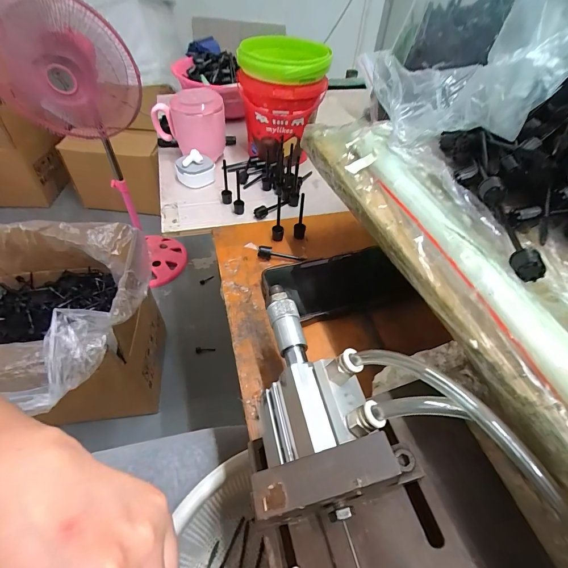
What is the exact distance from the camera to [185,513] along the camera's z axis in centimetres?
36.9

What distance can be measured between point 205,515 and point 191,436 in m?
0.102

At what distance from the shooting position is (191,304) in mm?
1213

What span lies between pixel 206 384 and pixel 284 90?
909 mm

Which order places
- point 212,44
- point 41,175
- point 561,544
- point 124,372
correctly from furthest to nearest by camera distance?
1. point 41,175
2. point 124,372
3. point 212,44
4. point 561,544

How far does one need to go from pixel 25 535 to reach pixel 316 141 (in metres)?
0.334

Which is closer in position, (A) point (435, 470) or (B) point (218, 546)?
(A) point (435, 470)

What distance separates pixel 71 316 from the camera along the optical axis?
571 mm

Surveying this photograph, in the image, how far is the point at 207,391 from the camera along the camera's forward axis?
3.476 feet

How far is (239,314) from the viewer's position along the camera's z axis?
0.333m

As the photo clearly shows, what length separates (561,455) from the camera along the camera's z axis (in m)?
0.132

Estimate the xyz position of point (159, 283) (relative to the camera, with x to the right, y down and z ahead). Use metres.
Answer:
(-0.489, -0.001, 1.259)

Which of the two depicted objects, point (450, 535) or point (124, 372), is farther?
point (124, 372)

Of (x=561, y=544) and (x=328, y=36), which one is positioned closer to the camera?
(x=561, y=544)

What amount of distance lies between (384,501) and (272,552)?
75 mm

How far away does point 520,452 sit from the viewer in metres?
0.144

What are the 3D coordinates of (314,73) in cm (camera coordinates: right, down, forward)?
(4.2, -28.8, 43.7)

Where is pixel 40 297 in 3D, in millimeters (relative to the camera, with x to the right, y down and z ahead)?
(-628, 36, 823)

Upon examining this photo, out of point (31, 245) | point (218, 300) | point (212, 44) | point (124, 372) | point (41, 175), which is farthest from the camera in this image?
point (41, 175)

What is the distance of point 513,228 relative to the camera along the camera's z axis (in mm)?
223

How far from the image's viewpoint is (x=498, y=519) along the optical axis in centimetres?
18.3

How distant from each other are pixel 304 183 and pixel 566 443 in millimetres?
453

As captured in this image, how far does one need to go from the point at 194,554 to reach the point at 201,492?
0.311 feet
